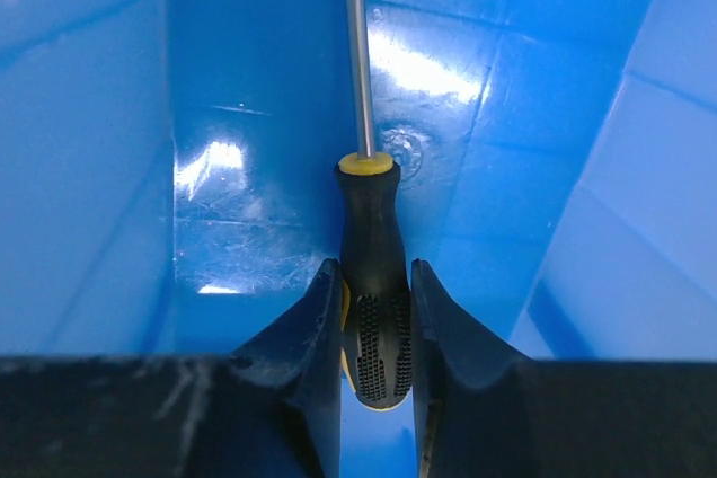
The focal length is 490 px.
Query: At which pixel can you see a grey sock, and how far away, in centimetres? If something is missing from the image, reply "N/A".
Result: N/A
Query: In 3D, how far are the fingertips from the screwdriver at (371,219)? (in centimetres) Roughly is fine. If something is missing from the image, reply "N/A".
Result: 2
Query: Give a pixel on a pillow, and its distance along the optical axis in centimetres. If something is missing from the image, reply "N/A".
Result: N/A
